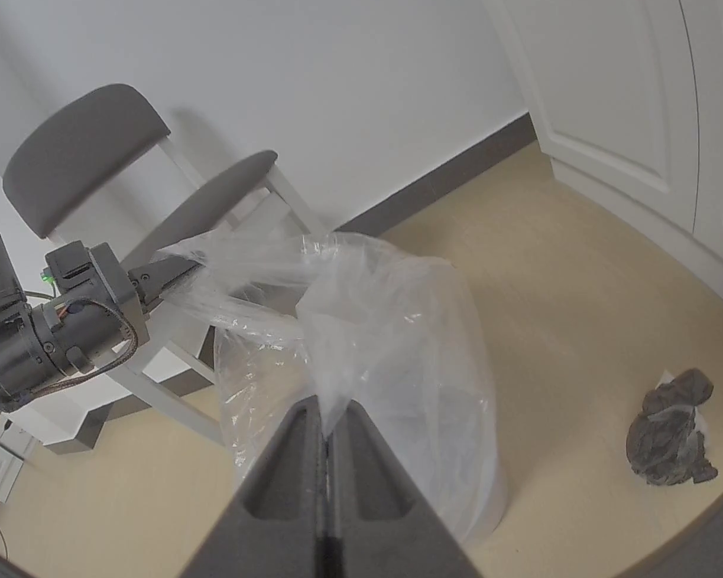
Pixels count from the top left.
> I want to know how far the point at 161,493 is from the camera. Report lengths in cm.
It's about 64.0 cm away.
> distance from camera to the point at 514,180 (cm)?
It's 75.5 cm away.
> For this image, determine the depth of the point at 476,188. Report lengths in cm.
About 82.6 cm from the camera.
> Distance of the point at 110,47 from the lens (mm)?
About 458 mm from the camera.
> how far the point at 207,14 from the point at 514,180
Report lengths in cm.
Around 89.2 cm.
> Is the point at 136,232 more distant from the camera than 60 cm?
yes
